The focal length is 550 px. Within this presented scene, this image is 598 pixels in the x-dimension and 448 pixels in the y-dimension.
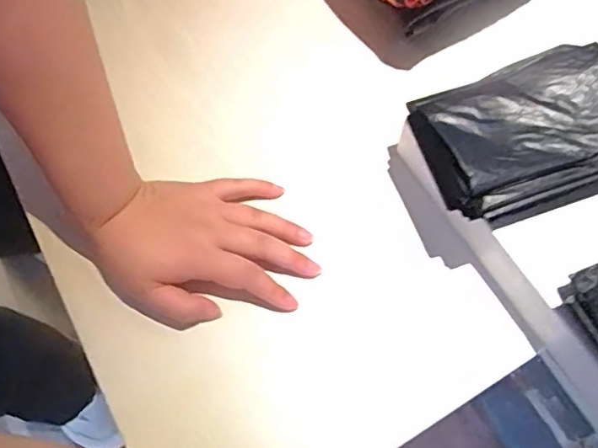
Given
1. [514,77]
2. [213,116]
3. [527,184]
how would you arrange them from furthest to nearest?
[213,116]
[514,77]
[527,184]

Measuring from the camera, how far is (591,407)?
985 millimetres

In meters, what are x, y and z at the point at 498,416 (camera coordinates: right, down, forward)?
(0.369, 0.356, 1.006)

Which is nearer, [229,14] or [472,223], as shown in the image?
[472,223]

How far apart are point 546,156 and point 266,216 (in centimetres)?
21.2

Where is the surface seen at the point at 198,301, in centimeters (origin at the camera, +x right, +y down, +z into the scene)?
(-7.5, 5.8, 41.4)

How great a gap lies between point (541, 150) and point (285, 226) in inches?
7.78

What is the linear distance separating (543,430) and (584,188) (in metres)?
0.770

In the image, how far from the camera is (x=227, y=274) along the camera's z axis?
41.4 centimetres

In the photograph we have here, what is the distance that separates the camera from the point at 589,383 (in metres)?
0.982

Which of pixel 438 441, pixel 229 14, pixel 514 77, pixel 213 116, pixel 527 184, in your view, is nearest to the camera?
pixel 527 184

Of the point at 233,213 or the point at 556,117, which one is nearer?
the point at 556,117

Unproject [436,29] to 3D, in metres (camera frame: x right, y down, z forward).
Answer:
(0.127, -0.180, 0.505)

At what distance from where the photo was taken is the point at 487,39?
1.765 ft

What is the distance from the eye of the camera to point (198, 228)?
41.9cm

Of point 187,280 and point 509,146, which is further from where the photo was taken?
point 187,280

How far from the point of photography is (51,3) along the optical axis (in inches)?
13.23

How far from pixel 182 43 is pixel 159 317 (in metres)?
0.262

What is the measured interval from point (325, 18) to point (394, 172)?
0.591 feet

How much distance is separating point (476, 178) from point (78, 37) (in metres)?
0.270

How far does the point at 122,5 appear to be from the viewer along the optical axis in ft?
1.791

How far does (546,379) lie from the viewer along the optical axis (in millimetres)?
1011

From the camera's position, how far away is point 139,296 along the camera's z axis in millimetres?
416
